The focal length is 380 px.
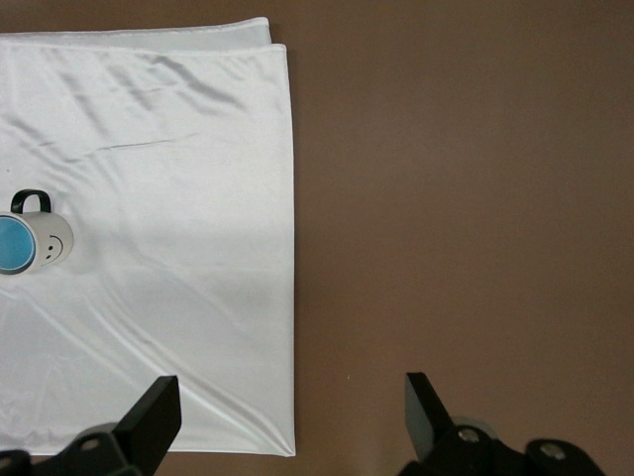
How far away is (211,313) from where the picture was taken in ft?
2.082

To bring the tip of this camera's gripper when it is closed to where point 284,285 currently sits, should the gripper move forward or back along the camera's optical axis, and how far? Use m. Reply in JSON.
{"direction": "forward", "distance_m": 0.460}

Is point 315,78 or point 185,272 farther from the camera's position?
point 185,272

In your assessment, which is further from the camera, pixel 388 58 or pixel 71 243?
pixel 71 243

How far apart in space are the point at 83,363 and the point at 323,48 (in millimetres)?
653

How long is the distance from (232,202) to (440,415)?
1.755 feet

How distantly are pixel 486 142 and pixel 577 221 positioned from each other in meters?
0.191

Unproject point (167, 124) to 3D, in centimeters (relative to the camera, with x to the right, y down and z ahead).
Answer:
(-23.6, -17.9, 59.4)

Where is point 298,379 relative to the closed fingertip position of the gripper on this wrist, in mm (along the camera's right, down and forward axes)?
(-24, 177, 484)

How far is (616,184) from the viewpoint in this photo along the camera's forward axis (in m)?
0.586

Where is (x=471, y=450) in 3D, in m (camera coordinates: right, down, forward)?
(0.039, 0.054, 0.097)

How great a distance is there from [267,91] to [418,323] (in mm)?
437

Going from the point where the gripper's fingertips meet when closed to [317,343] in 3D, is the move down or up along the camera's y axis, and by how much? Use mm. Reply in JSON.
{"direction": "down", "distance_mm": 113}

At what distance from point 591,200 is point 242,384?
63.6 centimetres

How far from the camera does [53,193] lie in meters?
0.614

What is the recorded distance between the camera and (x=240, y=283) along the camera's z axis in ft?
2.053

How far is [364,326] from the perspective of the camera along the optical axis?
0.631m

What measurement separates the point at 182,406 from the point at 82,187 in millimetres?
400

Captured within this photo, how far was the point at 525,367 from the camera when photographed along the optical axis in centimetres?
63.2

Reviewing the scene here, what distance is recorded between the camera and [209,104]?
588 mm

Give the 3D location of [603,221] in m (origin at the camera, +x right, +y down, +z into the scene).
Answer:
(0.446, -0.028, 0.594)

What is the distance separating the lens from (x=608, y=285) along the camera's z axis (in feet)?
1.994

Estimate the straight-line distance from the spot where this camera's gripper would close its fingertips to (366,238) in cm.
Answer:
45.9

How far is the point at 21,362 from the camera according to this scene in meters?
0.657
